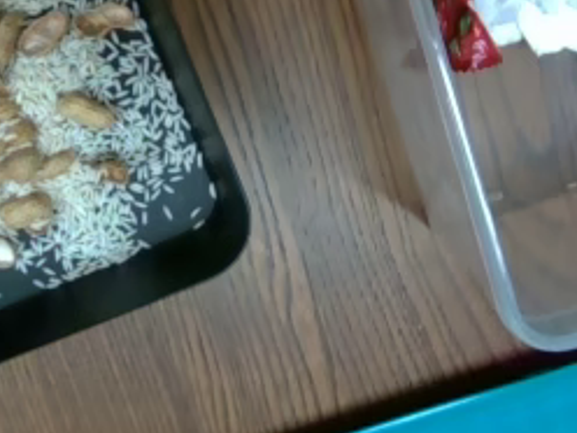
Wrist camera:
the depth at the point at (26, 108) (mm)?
The point at (26, 108) sits about 307 mm away.

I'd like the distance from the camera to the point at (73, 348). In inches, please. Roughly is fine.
Approximately 14 in.

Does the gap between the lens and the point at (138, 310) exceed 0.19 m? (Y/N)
Y

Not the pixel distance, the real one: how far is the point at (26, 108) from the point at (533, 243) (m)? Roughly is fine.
approx 0.24 m

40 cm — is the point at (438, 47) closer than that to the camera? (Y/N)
Y

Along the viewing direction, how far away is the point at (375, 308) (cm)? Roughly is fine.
The depth is 37 cm.

